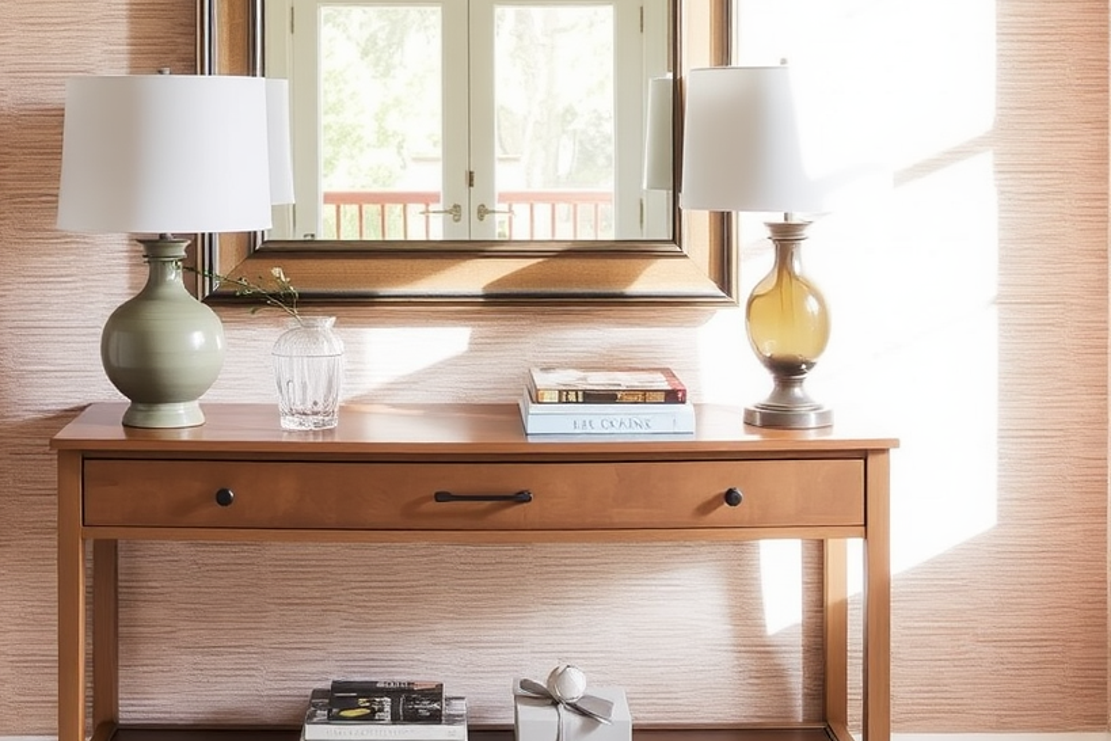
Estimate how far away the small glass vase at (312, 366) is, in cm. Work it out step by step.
Opposite edges: (309, 316), (309, 430)
True span ≈ 20.4 cm
Span in the image = 430 - 316 = 114 px
Focal length ≈ 1580 px
Distance = focal length · true span / span in the image = 1580 · 20.4 / 114 = 282.7 cm
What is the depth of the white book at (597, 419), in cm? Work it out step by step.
Opposite edges: (522, 419), (695, 423)
True span ≈ 30.2 cm
Span in the image = √((695 - 522)² + (423 - 419)²) = 173 px
Distance = focal length · true span / span in the image = 1580 · 30.2 / 173 = 275.8 cm
